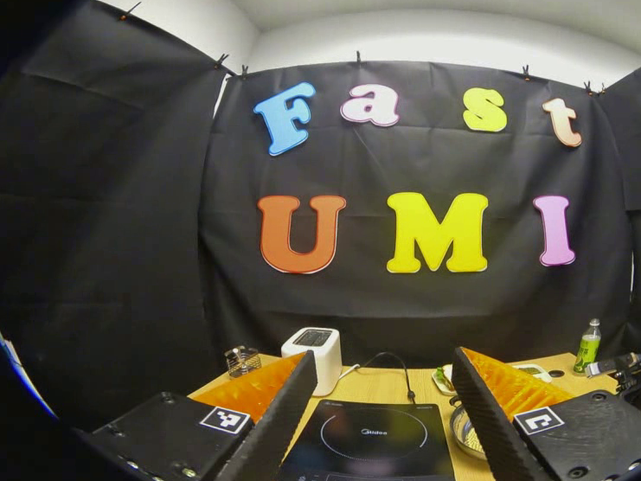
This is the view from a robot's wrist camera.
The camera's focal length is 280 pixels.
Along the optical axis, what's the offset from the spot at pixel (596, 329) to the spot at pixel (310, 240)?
0.534 m.
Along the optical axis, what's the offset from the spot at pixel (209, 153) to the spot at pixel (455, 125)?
-0.189 m.
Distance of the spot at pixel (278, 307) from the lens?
0.983 m.
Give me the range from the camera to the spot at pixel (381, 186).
0.944 m.
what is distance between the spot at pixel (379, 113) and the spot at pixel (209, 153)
0.739 m.
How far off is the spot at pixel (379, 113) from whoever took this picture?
0.972 m.
